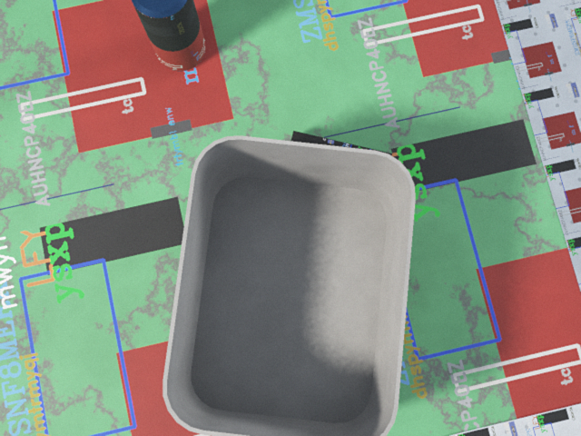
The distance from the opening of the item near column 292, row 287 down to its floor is 0.141 m.
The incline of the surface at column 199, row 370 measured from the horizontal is 0°.
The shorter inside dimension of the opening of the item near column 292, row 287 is 0.178 m.
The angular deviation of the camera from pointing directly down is 9°.
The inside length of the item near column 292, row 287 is 0.234 m.
